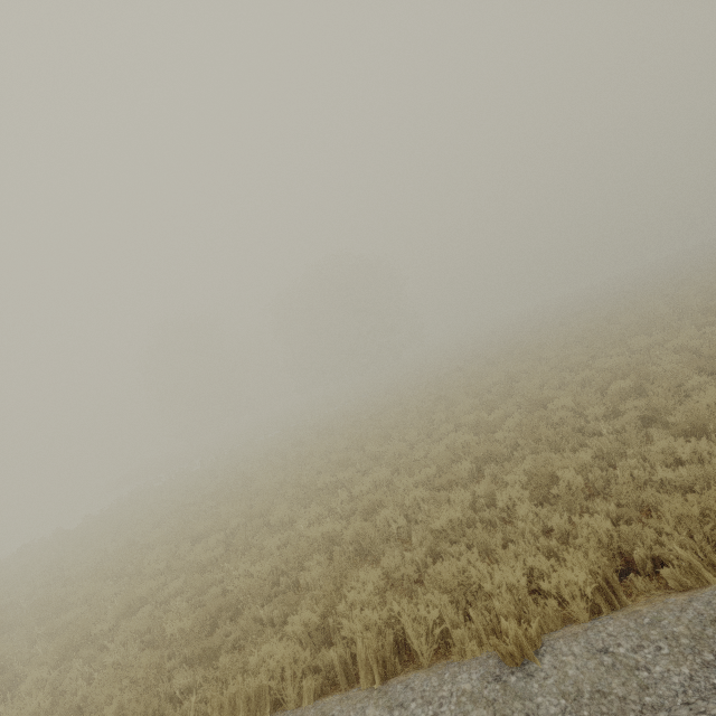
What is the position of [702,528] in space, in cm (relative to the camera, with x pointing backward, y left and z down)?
(-447, -430, 213)

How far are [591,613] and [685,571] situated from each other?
44.0 inches

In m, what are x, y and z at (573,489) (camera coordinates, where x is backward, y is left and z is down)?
(-5.99, -3.60, 2.20)

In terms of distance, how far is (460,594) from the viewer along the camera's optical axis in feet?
15.7

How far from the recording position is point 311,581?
6715mm

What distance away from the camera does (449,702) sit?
11.1ft

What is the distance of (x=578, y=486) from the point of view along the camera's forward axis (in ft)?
19.8

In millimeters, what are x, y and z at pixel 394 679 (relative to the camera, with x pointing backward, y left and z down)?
(-3947, -401, 3546)

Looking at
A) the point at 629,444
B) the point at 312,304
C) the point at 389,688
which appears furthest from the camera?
the point at 312,304

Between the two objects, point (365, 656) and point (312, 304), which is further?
point (312, 304)

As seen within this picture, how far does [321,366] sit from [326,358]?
1254 mm

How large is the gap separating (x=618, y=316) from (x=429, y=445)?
16501 millimetres

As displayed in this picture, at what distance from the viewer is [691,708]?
2.62 m

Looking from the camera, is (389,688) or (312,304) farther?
(312,304)

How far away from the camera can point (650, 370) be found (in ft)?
31.6

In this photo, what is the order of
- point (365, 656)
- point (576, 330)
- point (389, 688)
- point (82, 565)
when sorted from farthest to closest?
1. point (576, 330)
2. point (82, 565)
3. point (365, 656)
4. point (389, 688)

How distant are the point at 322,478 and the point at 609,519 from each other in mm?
8049

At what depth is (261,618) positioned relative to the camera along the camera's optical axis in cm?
643

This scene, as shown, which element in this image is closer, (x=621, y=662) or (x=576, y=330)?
(x=621, y=662)

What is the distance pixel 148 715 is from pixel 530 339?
25023 millimetres
